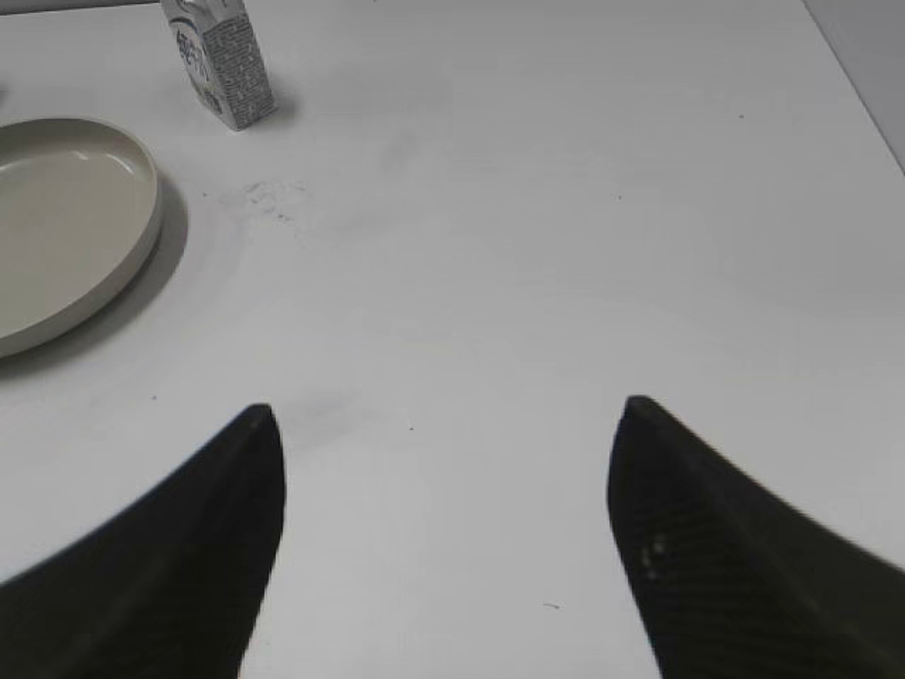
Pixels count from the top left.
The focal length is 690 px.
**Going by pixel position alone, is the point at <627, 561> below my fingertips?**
Yes.

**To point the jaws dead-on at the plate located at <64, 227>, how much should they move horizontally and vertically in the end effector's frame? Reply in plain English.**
To line the gripper up with the plate located at <64, 227> in its own frame, it should move 25.0 cm to the left and 6.7 cm down.

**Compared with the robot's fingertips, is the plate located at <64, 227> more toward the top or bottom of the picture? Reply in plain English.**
The plate located at <64, 227> is nearer the top of the picture than the robot's fingertips.

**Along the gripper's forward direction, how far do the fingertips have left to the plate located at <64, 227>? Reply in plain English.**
Only counting the approach direction, the plate located at <64, 227> is forward of the fingertip plane by 35.6 cm.

